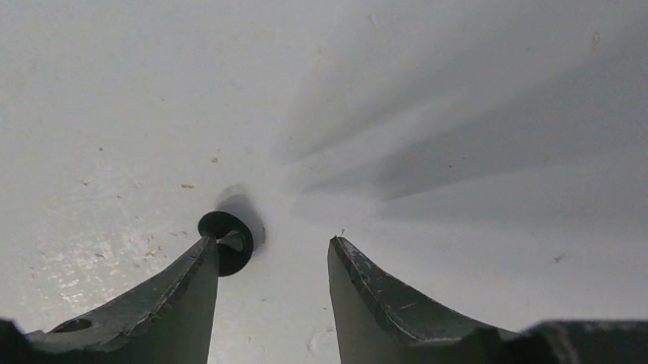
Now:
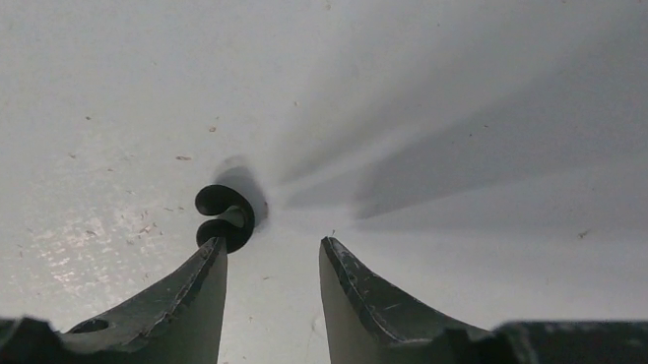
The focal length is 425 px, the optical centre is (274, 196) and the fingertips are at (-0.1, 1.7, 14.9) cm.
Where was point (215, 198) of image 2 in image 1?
[216, 223]
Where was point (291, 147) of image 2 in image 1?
[287, 175]
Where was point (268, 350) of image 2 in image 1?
out of view
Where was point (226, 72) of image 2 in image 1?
[228, 108]
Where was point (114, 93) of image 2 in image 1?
[126, 127]
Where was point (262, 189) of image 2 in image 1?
[260, 215]
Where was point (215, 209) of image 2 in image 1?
[216, 233]
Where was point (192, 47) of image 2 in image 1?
[197, 86]
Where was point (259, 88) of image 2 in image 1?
[258, 122]
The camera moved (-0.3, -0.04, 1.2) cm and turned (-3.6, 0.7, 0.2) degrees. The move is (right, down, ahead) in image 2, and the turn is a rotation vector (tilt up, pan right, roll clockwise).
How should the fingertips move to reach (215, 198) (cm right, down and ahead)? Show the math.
In image 1: (216, 223)
Lens distortion: small
Corrected for the turn = (216, 223) rotated by (3.6, -0.7, -0.2) degrees = (211, 196)
Parallax in x = 211 - 215 = -4 px, too small to triangulate
Estimated depth ≈ 15.9 cm
Right of the camera = (x - centre x) × depth / focal length = (215 - 274) × 15.9 / 425 = -2.2 cm
Down from the camera = (y - centre y) × depth / focal length = (198 - 196) × 15.9 / 425 = 0.1 cm
From the fingertips = (right, down, depth) - fingertips = (-2.2, 0.1, 15.9) - (-0.1, 1.7, 14.9) = (-2.1, -1.6, 1.0) cm
Between the fingers? no
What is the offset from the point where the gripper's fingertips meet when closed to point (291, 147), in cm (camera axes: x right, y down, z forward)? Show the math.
In image 1: (287, 175)
Lens distortion: small, but the shift is too small to rely on once the turn is undone
Estimated depth ≈ 15.1 cm
Right of the camera = (x - centre x) × depth / focal length = (291 - 274) × 15.1 / 425 = 0.6 cm
Down from the camera = (y - centre y) × depth / focal length = (147 - 196) × 15.1 / 425 = -1.7 cm
From the fingertips = (right, down, depth) - fingertips = (0.6, -1.7, 15.1) - (-0.1, 1.7, 14.9) = (0.7, -3.4, 0.2) cm
Between the fingers? no
